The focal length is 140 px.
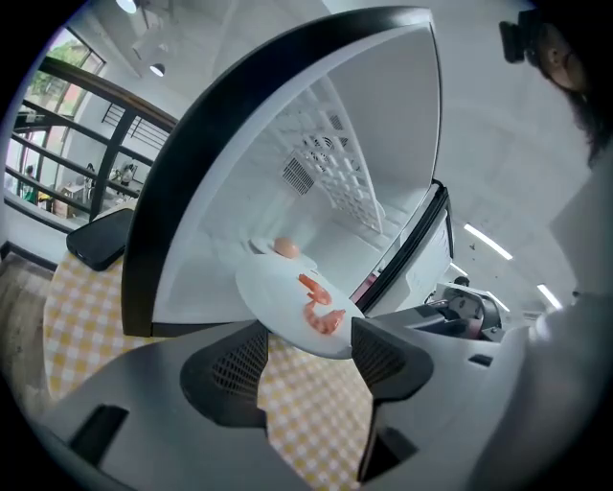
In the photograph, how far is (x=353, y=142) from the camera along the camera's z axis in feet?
0.437

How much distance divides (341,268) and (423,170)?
1.096 feet

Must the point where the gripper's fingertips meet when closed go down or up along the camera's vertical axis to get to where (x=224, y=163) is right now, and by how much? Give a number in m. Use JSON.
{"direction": "up", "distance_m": 0.089}

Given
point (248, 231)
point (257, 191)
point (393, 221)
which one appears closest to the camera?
point (257, 191)

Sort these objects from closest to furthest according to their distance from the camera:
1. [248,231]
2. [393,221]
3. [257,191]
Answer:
[257,191] < [248,231] < [393,221]

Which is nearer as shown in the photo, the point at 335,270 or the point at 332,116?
the point at 332,116

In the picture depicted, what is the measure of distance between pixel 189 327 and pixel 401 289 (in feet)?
1.357

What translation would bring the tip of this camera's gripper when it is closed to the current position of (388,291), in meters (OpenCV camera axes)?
(0.202, 0.065, 0.235)

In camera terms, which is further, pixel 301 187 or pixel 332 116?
pixel 301 187

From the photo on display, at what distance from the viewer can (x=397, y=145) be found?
0.884 feet

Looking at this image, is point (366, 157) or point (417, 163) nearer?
point (417, 163)

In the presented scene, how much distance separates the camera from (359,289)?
356 millimetres

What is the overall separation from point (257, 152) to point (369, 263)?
34.7 cm

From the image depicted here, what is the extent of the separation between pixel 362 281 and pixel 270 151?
357 millimetres

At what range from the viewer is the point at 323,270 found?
0.412m

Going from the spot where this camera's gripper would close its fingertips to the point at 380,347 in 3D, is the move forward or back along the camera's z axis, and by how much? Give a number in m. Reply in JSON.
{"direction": "back", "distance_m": 0.052}

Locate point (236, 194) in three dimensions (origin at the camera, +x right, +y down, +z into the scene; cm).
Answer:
(-13.3, -9.5, 24.2)

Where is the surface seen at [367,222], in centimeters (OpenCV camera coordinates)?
(15.2, -6.0, 35.7)

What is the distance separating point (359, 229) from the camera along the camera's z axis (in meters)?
0.385

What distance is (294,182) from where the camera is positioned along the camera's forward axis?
31.1 cm

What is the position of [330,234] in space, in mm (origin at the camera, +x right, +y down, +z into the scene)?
(67, -35, 428)

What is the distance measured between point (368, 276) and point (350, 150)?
0.297 metres

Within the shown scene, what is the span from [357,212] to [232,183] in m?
0.282

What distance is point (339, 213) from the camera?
42.8 cm

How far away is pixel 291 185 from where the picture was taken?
310mm

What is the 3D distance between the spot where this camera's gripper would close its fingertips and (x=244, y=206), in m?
0.244

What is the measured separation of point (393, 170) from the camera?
35.0cm
